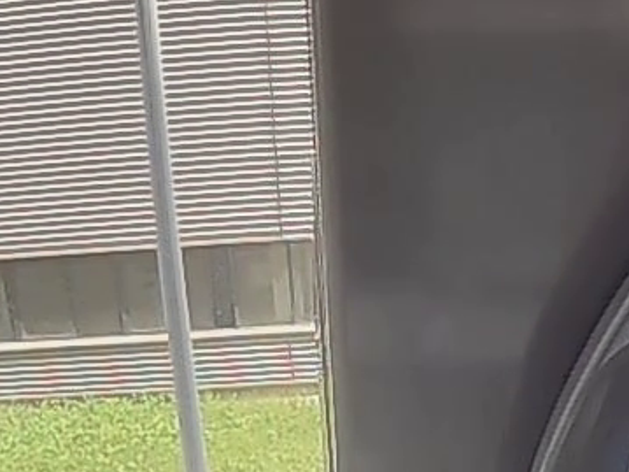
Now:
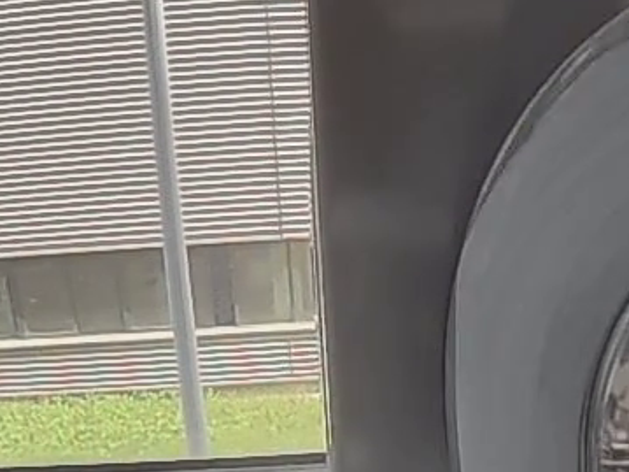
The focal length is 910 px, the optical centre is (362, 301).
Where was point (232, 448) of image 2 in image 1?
out of view
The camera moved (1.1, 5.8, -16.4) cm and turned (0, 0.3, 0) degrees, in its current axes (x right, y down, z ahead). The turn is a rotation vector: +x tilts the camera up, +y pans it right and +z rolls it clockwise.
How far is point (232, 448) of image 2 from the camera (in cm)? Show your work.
Same point in image 1: out of view, so can't triangulate
Depth by eye ≈ 127.0 cm
